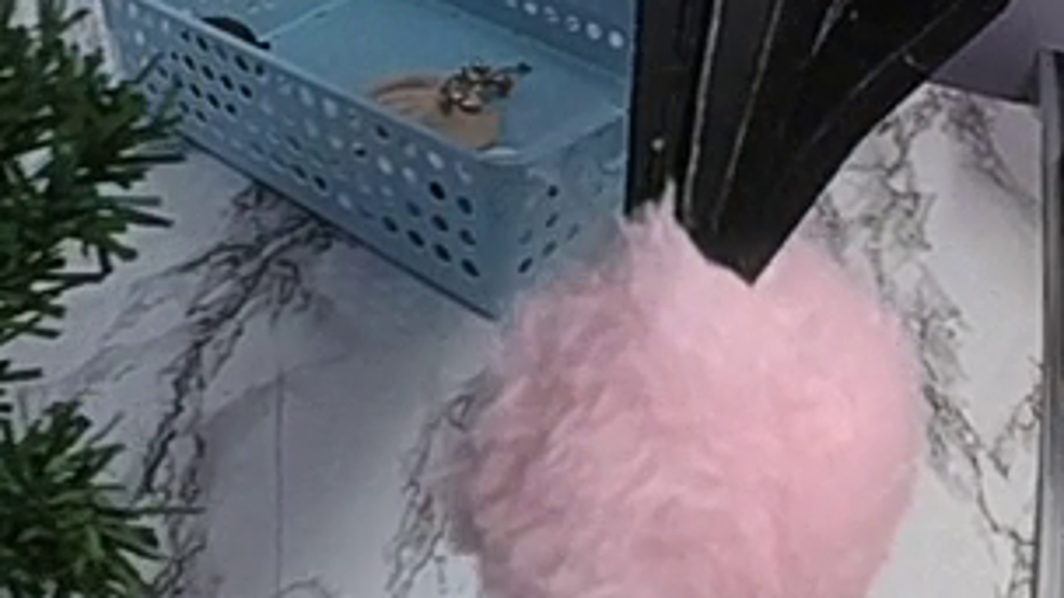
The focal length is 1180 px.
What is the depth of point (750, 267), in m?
0.127
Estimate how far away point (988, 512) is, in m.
0.402
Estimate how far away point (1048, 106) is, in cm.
63.6
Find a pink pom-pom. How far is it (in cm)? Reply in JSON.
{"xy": [691, 459], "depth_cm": 11.1}
